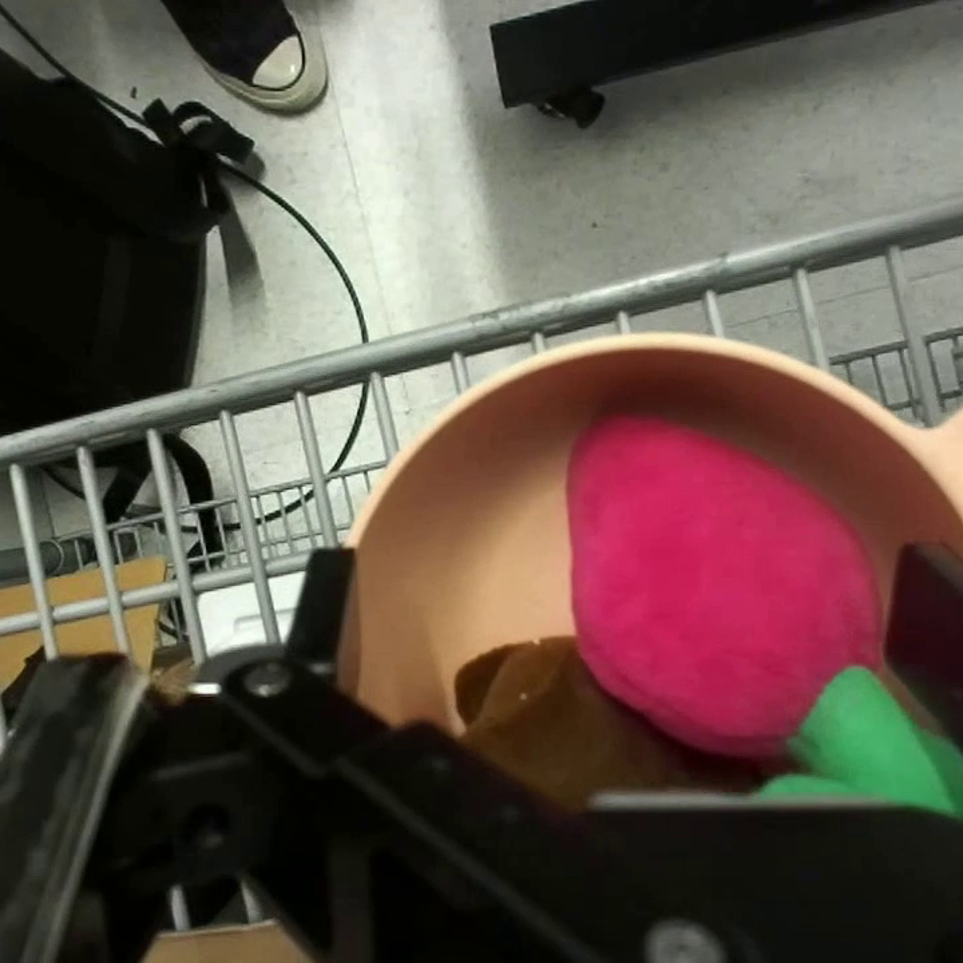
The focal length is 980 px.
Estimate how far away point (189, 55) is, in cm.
98.9
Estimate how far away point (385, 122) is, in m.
0.954
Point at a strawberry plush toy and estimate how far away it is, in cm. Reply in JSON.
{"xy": [722, 575], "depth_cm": 16.3}
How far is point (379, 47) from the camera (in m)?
0.954
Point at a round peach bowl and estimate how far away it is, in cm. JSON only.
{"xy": [455, 534], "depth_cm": 19.9}
